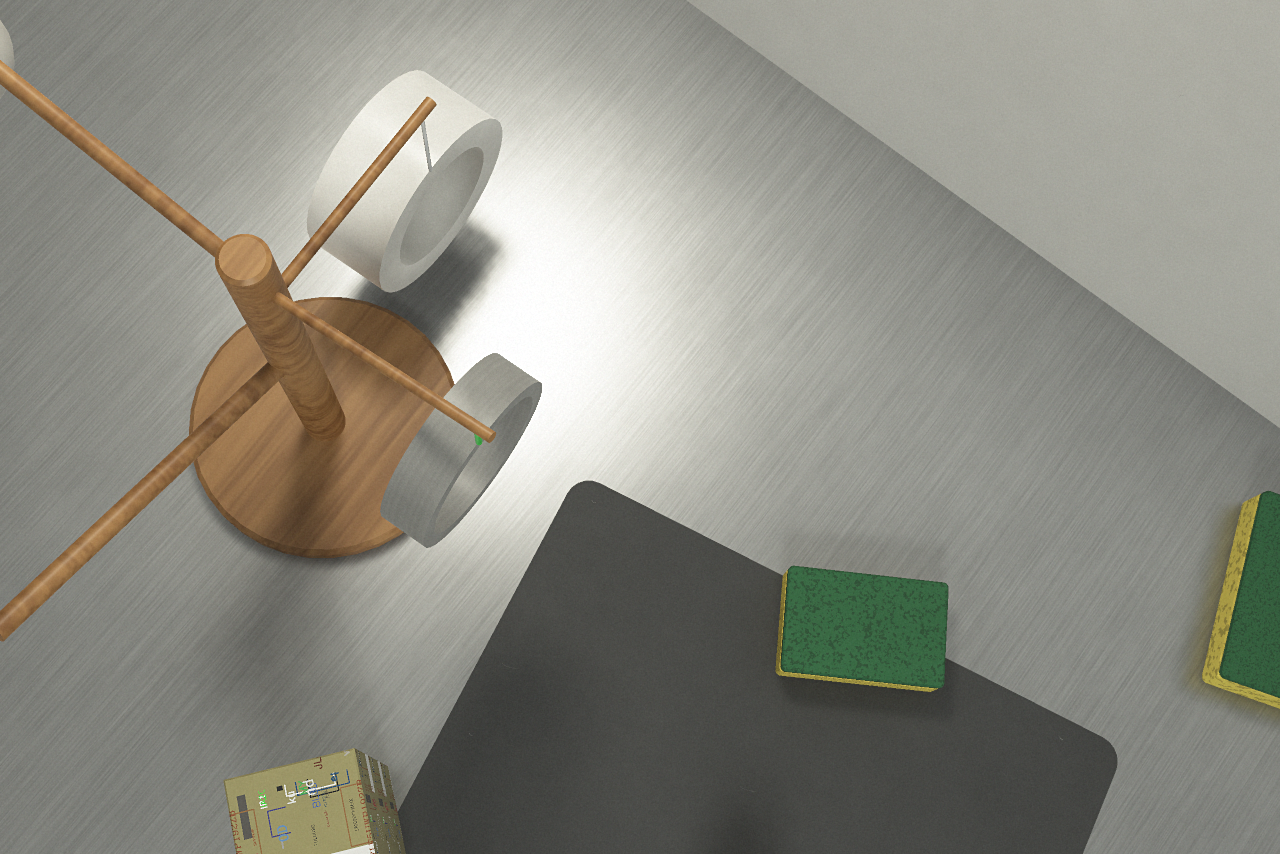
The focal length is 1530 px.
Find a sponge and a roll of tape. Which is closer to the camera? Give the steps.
Sponge: pixel (862, 629), depth ≈ 86.1 cm
Roll of tape: pixel (456, 446), depth ≈ 65.7 cm
Comparison: 65.7 < 86.1
Answer: roll of tape
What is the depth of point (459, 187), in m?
0.87
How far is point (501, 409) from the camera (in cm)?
66.5
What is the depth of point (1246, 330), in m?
0.88
